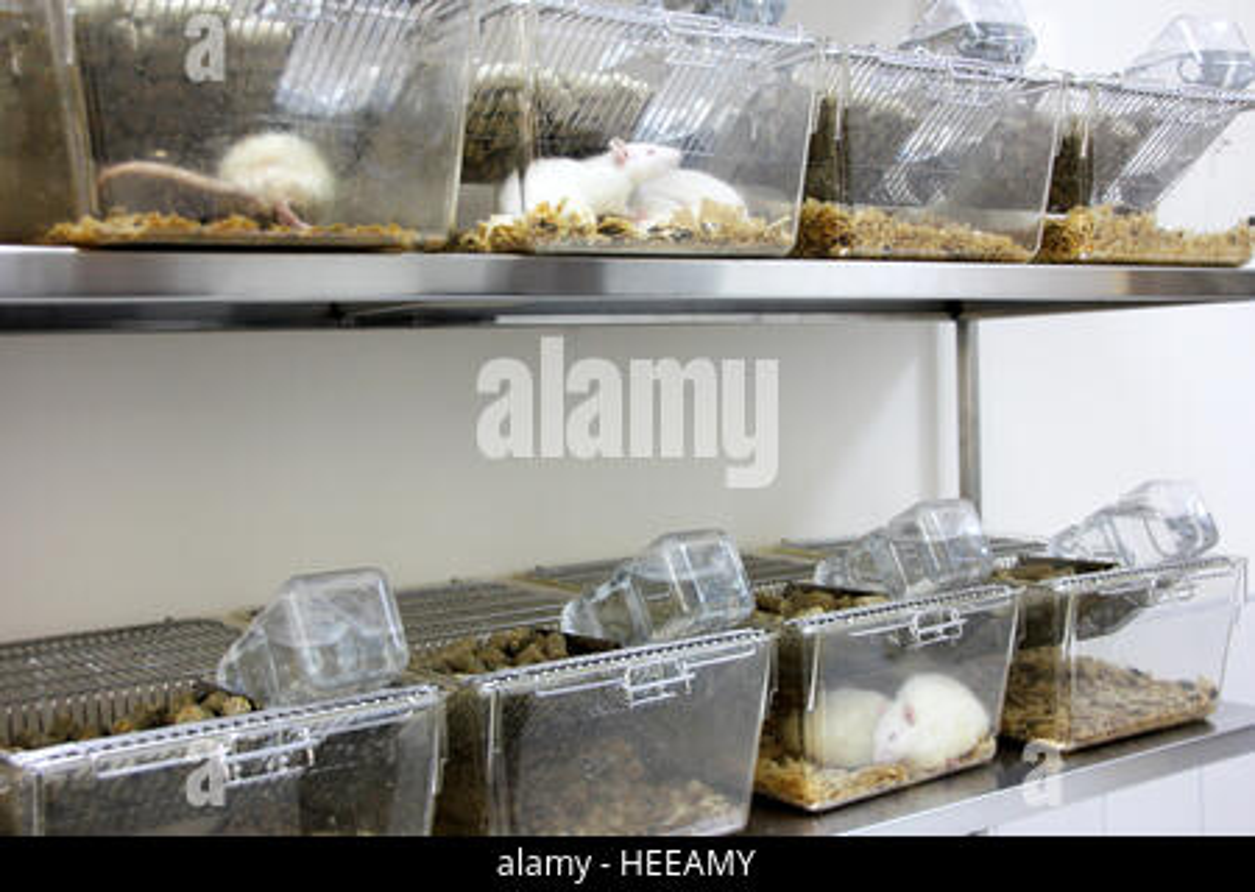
Operator: Who's closer to the camera, the shelf support post located at [971, 411] or the transparent plastic box located at [598, 731]?
Robot: transparent plastic box
Operator: How far is the shelf support post located at [971, 411] located from the transparent plastic box located at [598, 731] (m)? A rough figure will do.
Robot: 1.1
Operator: Distance from camera to the surface at [1144, 363]: does it exceed 3.8 metres?
Robot: no
Operator: Measured from the camera, is the surface at [280, 352] farther than the surface at [391, 751]?
Robot: yes
Operator: Looking at this photo, what's the depth of the surface at [907, 149] (m)? A rough figure will do.
Robot: 2.1
